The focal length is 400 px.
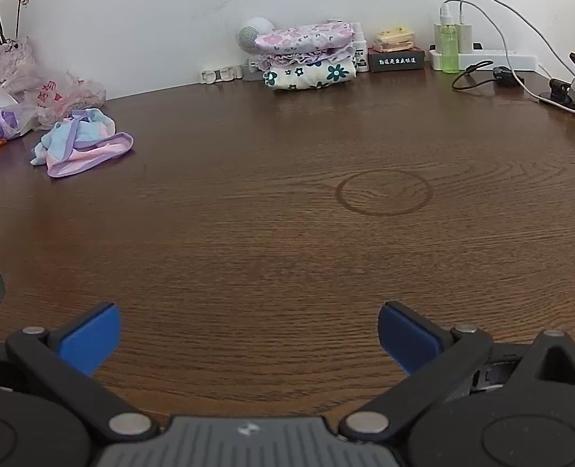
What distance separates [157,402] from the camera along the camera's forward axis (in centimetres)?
17.1

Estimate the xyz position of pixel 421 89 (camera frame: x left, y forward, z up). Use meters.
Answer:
(-0.203, 0.555, 0.209)

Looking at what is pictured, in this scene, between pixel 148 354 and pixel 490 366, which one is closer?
pixel 490 366

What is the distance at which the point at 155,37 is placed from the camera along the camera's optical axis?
0.823 metres

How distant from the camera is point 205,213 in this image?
12.64 inches

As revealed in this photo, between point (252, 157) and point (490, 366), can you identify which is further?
point (252, 157)

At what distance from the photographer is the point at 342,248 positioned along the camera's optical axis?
256mm

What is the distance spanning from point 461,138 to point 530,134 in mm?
84

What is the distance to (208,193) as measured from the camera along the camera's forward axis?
0.353 metres

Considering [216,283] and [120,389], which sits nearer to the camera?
[120,389]

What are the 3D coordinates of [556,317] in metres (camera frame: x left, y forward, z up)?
(-0.141, 0.175, -0.045)

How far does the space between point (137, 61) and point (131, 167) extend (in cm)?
56.7

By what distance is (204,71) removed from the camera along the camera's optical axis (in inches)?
32.15

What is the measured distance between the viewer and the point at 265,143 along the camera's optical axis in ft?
1.448

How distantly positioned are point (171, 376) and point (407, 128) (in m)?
0.354

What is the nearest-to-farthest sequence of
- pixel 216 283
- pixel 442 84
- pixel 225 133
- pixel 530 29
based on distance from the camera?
pixel 216 283
pixel 225 133
pixel 442 84
pixel 530 29

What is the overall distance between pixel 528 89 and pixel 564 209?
374 millimetres

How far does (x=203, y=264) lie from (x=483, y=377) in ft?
0.681

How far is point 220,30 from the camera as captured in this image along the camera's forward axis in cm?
79.7

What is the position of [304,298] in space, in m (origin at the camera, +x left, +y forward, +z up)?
(-0.010, 0.223, -0.036)

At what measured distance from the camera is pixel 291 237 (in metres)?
0.275

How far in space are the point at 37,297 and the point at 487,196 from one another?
0.342 m

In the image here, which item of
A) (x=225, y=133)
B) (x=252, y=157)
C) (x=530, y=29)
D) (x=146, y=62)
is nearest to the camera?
(x=252, y=157)
